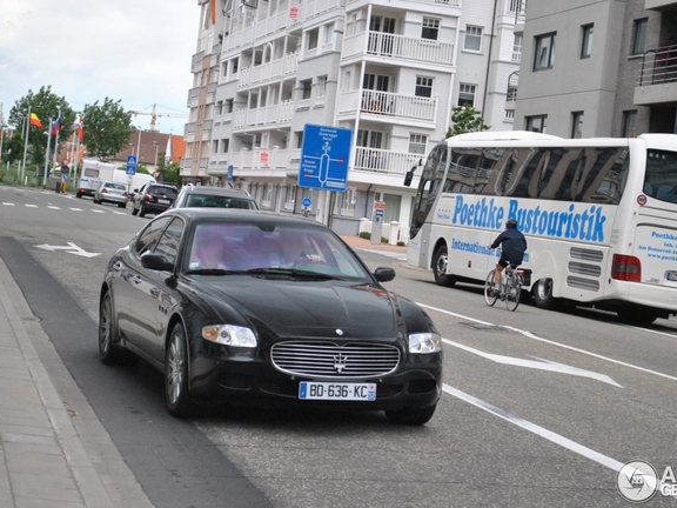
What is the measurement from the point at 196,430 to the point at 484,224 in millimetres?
21288

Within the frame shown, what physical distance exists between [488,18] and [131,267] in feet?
195

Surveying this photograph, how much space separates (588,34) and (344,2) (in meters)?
30.3

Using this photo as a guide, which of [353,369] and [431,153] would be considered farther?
[431,153]

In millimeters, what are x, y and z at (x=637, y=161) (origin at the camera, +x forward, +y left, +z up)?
(23369, -5640, 1740)

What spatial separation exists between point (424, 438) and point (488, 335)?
838 cm

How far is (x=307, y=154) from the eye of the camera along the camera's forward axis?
44508mm

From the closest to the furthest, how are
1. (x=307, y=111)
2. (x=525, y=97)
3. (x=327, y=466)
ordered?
(x=327, y=466) → (x=525, y=97) → (x=307, y=111)

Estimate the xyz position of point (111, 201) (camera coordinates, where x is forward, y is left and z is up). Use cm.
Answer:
(7885, 1443, 332)

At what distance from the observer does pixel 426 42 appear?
2575 inches

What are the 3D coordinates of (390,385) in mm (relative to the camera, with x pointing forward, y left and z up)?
(8310, -350, -878)

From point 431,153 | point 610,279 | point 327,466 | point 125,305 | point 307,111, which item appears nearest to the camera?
point 327,466

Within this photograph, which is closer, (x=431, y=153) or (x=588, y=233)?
(x=588, y=233)

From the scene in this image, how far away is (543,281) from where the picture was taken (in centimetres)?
2617

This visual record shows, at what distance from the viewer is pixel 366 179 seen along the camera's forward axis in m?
64.6

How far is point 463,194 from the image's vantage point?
30543 mm

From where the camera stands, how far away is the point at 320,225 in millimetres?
10212

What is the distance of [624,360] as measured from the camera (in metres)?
15.4

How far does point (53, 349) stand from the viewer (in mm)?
11878

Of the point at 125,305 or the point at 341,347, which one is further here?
the point at 125,305

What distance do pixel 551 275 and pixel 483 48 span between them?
144ft

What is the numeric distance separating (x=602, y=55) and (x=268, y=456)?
35.7 meters

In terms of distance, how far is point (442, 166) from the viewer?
105ft
